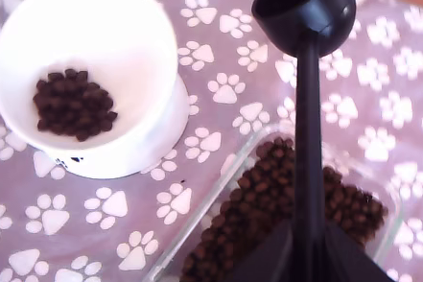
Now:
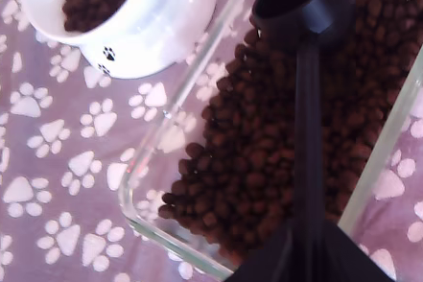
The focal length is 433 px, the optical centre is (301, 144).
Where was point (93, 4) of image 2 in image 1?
[73, 109]
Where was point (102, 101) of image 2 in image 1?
[53, 195]
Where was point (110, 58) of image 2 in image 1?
[75, 159]
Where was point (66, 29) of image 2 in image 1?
[39, 127]
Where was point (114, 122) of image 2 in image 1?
[66, 222]
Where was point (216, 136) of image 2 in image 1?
out of view
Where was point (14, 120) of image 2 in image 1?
out of view
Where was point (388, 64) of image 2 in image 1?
hidden
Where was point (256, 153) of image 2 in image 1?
out of view
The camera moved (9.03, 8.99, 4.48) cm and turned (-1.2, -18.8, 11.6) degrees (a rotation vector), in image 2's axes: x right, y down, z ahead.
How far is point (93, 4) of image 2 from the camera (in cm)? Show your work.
In image 1: (73, 109)
Lens distortion: small
With the camera's turn undone = (73, 109) rotated by (1.2, 18.8, -11.6) degrees = (229, 132)
Shift in x = 229 − 93 = 136 px
Pixels from centre = 229 − 301 = -72 px
Depth = (focal length × move right − pixels from centre × move ahead) ÷ shift = (433 × 9.03 − (-72) × 4.48) ÷ 136 = (3909.99 − (-322.56)) ÷ 136 = 4232.55 ÷ 136 = 31.1 cm
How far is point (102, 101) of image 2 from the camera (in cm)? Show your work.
In image 1: (53, 195)
Lens distortion: small
With the camera's turn undone = (53, 195) rotated by (1.2, 18.8, -11.6) degrees = (229, 210)
Shift in x = 229 − 102 = 127 px
Pixels from centre = 229 − 301 = -72 px
Depth = (focal length × move right − pixels from centre × move ahead) ÷ shift = (433 × 9.03 − (-72) × 4.48) ÷ 127 = (3909.99 − (-322.56)) ÷ 127 = 4232.55 ÷ 127 = 33.3 cm
